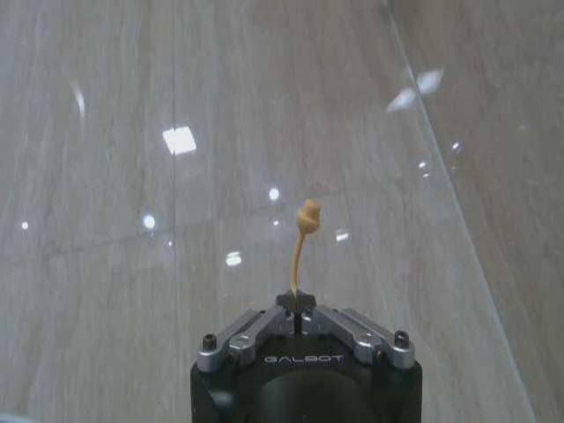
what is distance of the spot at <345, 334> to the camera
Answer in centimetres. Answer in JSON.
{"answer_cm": 13.8}

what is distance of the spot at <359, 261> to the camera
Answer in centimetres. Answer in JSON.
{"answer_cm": 45.9}

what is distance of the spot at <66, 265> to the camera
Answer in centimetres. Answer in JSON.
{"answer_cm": 47.0}

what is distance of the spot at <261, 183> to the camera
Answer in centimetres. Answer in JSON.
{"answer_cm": 51.1}

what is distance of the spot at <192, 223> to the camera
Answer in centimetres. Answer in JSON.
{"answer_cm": 48.9}

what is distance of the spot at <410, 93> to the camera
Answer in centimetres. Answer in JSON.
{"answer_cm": 56.6}

